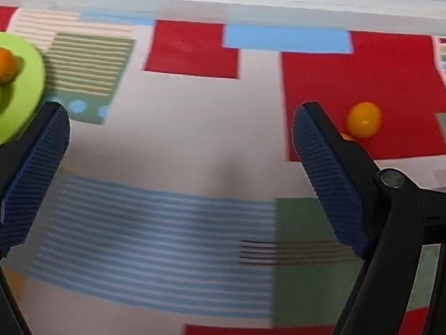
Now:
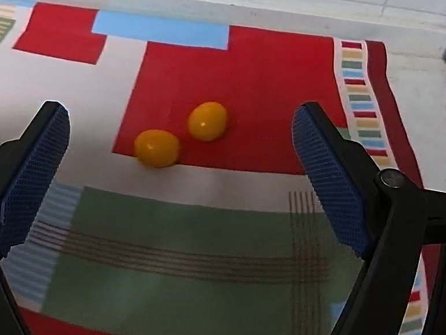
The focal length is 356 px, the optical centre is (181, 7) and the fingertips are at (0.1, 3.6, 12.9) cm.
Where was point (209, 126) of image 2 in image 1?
[370, 123]
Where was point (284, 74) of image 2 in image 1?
[402, 71]
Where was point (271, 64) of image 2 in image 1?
[390, 63]
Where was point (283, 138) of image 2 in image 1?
[420, 127]
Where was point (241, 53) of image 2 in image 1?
[364, 55]
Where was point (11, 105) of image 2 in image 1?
[166, 130]
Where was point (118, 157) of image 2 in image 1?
[294, 164]
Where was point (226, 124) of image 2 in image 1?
[380, 120]
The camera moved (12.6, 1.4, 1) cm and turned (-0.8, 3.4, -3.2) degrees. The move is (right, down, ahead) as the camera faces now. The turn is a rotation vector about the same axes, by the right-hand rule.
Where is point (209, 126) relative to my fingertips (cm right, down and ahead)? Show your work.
In image 1: (370, 123)
Lens distortion: too large to triangulate
Depth by eye ≈ 28.1 cm
Right of the camera ≈ 2.3 cm
Down from the camera ≈ 9.8 cm
From the fingertips = (right, down, depth) - fingertips = (2.3, 9.8, 28.1) - (0.1, 3.6, 12.9) = (2.2, 6.2, 15.2) cm
Would the fingertips close on that exact spot? no
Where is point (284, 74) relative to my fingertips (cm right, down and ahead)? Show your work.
In image 1: (402, 71)
Lens distortion: too large to triangulate
Depth by eye ≈ 36.4 cm
Right of the camera ≈ 11.1 cm
Down from the camera ≈ 7.1 cm
From the fingertips = (right, down, depth) - fingertips = (11.1, 7.1, 36.4) - (0.1, 3.6, 12.9) = (11.0, 3.5, 23.5) cm
Would the fingertips close on that exact spot? no
